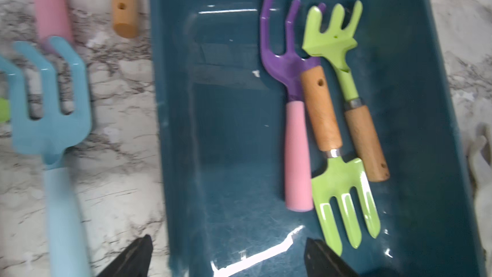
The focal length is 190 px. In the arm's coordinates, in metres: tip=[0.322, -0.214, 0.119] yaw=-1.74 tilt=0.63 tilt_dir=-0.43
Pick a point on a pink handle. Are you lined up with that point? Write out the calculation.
Pink handle: pixel (300, 203)
Spot straight below the gripper: (208, 205)
Gap right in the image ≈ 0.085 m
Gap up in the image ≈ 0.003 m
Image right, in the arm's axes = (cos(yaw), sin(yaw)) = (cos(-1.74), sin(-1.74)) = (-0.168, -0.986)
Image up, in the arm's axes = (-sin(yaw), cos(yaw)) = (0.986, -0.168)
Move = gap right · image right + gap up · image up = 0.085 · (-0.168, -0.986) + 0.003 · (0.986, -0.168) = (-0.011, -0.084) m
New position = tip + move = (0.322, -0.214) + (-0.011, -0.084) = (0.311, -0.298) m
Length of the move = √((-0.011)² + (-0.084)²) = 0.085 m
Lined up (within 0.02 m)? 0.085 ≥ 0.02, so no
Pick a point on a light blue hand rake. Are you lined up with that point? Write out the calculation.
Light blue hand rake: pixel (43, 137)
Spot straight below the gripper: (208, 205)
Gap right in the image ≈ -0.148 m
Gap up in the image ≈ 0.060 m
Image right, in the arm's axes = (cos(yaw), sin(yaw)) = (cos(-1.74), sin(-1.74)) = (-0.168, -0.986)
Image up, in the arm's axes = (-sin(yaw), cos(yaw)) = (0.986, -0.168)
Move = gap right · image right + gap up · image up = -0.148 · (-0.168, -0.986) + 0.060 · (0.986, -0.168) = (0.084, 0.136) m
New position = tip + move = (0.322, -0.214) + (0.084, 0.136) = (0.406, -0.078) m
Length of the move = √(0.084² + 0.136²) = 0.160 m
Lined up (within 0.02 m)? 0.160 ≥ 0.02, so no
